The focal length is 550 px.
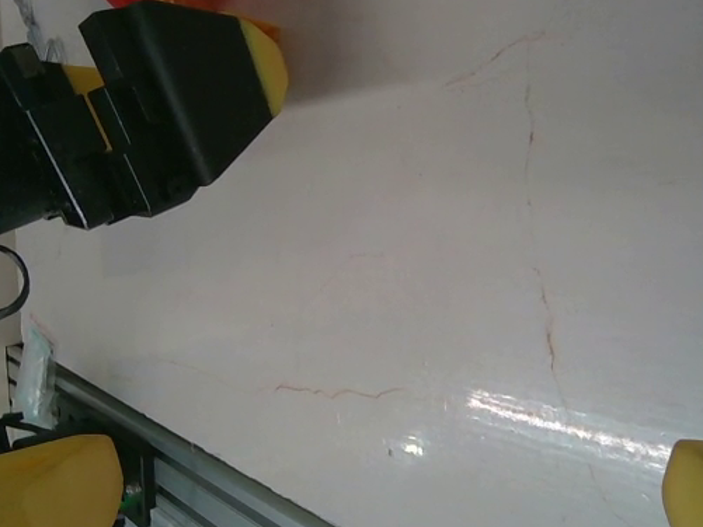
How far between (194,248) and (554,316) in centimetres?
25.2

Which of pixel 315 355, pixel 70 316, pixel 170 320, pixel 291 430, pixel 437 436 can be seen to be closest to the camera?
pixel 437 436

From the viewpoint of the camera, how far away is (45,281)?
23.98 inches

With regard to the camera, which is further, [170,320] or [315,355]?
[170,320]

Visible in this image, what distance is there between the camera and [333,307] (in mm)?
275

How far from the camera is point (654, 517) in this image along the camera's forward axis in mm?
171

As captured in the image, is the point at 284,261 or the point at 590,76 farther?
the point at 284,261

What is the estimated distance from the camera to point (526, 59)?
0.192 m

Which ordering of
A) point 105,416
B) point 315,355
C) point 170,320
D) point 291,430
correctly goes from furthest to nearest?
point 105,416
point 170,320
point 291,430
point 315,355

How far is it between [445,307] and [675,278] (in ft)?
0.290

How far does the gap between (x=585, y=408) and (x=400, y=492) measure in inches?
4.12

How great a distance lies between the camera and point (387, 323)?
0.249 meters

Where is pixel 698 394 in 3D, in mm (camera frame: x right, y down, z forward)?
(105, 40, 160)

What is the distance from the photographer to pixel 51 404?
23.77 inches

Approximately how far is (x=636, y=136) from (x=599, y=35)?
0.117 feet

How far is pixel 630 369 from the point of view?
6.84 inches

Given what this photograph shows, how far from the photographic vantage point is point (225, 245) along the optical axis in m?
0.341

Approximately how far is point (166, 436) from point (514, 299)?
32.0cm

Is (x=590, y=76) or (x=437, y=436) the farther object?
(x=437, y=436)

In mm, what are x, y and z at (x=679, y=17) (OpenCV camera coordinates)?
(97, -73, 156)

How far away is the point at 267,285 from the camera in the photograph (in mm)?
313

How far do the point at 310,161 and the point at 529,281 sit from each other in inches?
5.17

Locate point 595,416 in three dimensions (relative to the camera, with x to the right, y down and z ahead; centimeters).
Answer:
(8.4, 5.3, 18.3)
